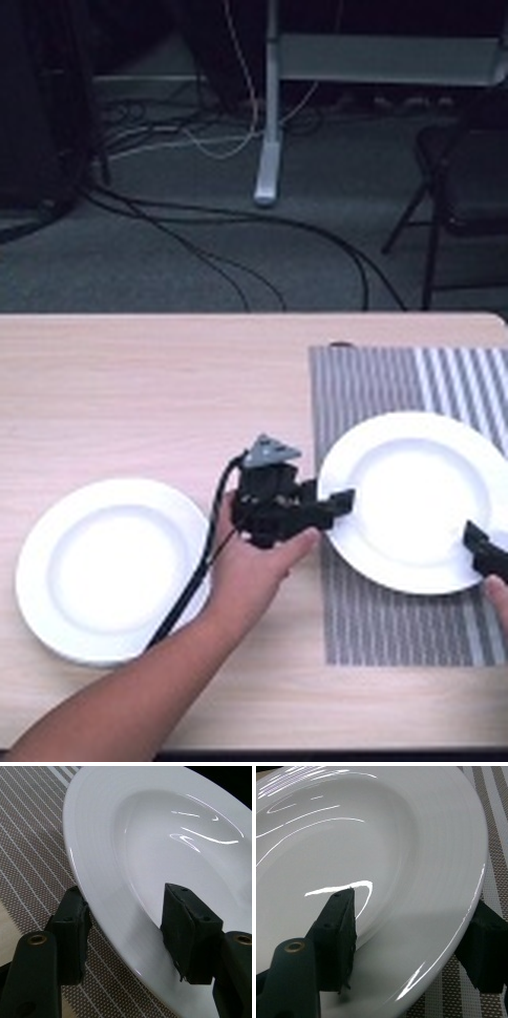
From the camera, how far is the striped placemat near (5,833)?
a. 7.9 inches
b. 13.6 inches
a
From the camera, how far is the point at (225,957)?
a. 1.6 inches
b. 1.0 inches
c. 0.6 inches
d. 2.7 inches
d
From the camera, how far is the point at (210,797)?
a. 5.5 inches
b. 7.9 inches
b
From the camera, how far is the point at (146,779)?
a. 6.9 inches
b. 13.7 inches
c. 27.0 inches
a
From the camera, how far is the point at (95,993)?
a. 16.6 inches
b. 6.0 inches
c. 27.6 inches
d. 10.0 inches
b
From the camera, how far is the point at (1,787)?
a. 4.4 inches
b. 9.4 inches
b
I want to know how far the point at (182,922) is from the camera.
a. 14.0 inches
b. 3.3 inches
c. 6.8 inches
b
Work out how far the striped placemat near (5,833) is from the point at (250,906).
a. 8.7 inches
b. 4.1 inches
a
